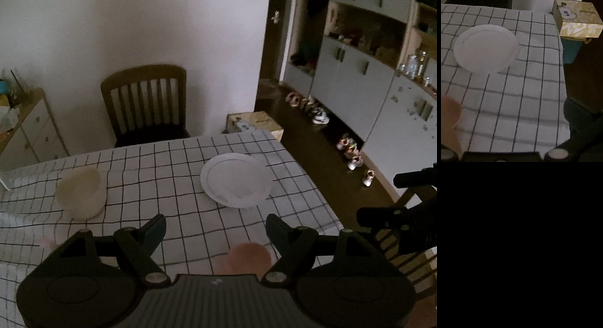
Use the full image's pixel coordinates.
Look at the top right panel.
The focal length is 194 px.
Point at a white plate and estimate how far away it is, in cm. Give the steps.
Pixel: (486, 49)
Edge pixels: (455, 58), (517, 39)
Size in pixels = √((517 − 455)² + (58 − 39)²) = 65 px
Real size ≈ 16.2 cm
Distance = focal length × real size ÷ size in pixels = 194 × 16.2 ÷ 65 = 48.4 cm
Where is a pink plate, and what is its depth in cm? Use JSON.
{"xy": [448, 118], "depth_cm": 32.8}
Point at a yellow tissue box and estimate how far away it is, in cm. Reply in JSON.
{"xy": [578, 19], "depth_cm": 108.7}
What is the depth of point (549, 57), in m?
0.46
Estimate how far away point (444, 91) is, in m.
0.39
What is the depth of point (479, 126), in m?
0.34
